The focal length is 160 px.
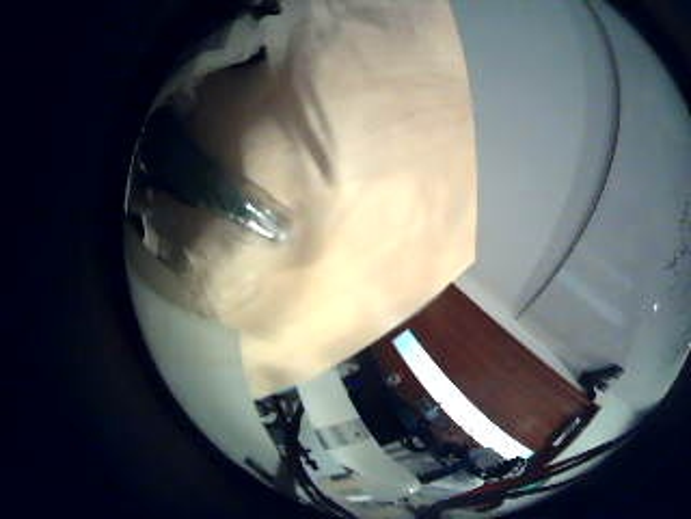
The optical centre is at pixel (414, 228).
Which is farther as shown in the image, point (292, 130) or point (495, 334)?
point (495, 334)

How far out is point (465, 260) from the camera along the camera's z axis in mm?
227

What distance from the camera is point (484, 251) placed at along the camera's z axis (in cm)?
99.5

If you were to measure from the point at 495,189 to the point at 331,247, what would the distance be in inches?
28.99

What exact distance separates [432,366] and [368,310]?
1385mm

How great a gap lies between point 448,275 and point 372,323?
0.381 feet

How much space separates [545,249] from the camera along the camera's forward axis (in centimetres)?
59.8

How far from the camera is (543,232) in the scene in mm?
568

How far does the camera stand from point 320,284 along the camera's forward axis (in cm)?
10.5

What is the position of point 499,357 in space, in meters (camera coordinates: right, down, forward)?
(0.668, 1.008, 0.950)

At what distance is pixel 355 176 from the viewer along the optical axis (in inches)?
3.42

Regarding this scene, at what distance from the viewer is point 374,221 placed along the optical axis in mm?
109

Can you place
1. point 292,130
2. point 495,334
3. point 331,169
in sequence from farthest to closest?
1. point 495,334
2. point 331,169
3. point 292,130

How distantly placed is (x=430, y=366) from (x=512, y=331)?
2.340 ft

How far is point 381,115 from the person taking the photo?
0.077 meters

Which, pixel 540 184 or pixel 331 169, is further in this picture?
pixel 540 184

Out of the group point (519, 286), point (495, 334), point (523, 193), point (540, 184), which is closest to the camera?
point (540, 184)

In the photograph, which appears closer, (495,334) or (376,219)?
(376,219)

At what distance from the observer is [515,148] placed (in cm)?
48.7

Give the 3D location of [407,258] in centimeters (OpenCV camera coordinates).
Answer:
(-0.7, 2.7, 14.8)

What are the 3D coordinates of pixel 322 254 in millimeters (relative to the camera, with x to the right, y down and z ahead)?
(-60, 17, 97)

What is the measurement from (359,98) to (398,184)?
2.27 inches

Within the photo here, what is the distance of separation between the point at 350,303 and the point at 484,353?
4.649 feet
